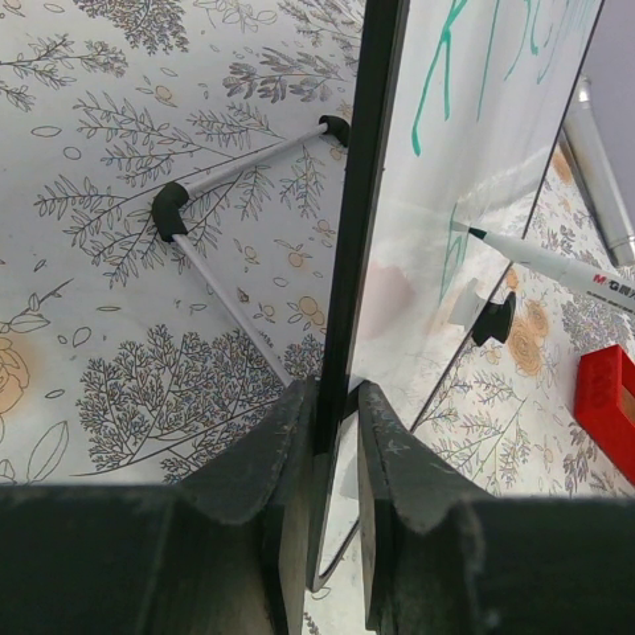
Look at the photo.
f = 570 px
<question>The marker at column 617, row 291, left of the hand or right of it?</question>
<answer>right</answer>
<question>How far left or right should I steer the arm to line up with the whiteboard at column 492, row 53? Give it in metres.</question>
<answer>right: 0.040 m</answer>
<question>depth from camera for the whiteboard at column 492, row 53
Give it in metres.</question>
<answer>around 0.141 m</answer>
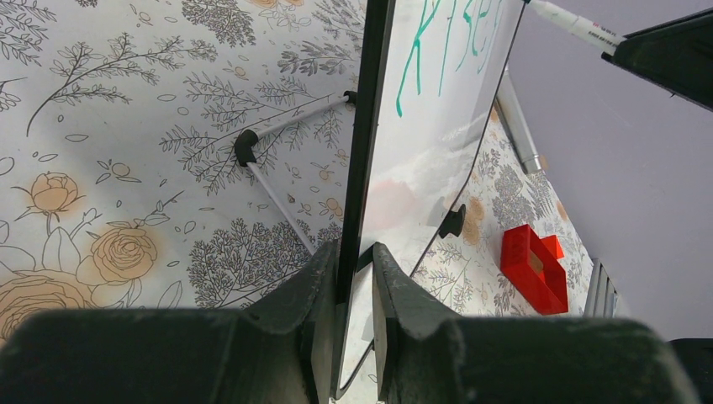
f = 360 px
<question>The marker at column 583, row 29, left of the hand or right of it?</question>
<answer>right</answer>
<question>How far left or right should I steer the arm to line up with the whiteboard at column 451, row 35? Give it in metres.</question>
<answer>right: 0.039 m</answer>
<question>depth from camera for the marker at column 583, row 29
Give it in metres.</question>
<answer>around 0.213 m</answer>
